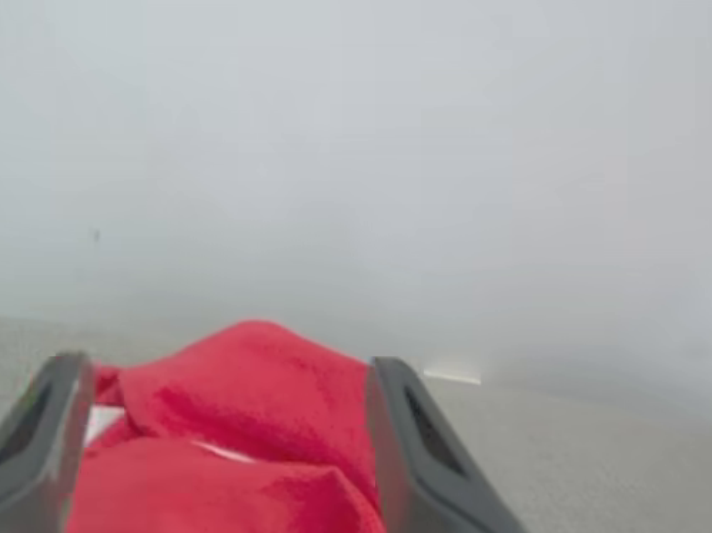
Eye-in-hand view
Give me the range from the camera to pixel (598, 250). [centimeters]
62.5 centimeters
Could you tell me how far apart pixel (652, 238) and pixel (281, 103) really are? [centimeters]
33.7 centimeters
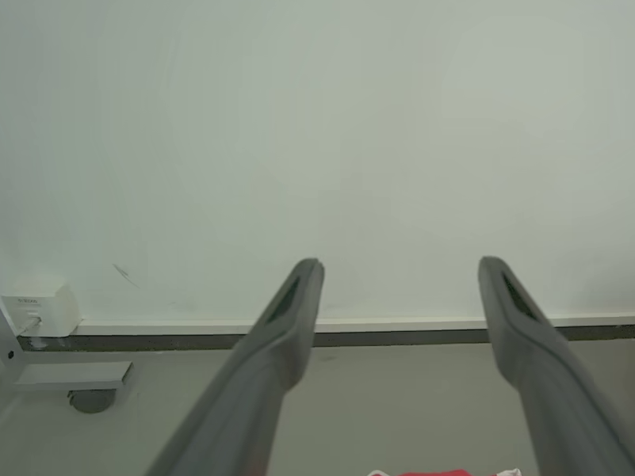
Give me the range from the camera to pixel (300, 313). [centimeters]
8.8 centimeters
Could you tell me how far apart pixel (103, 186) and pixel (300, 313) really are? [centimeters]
67.0 centimeters
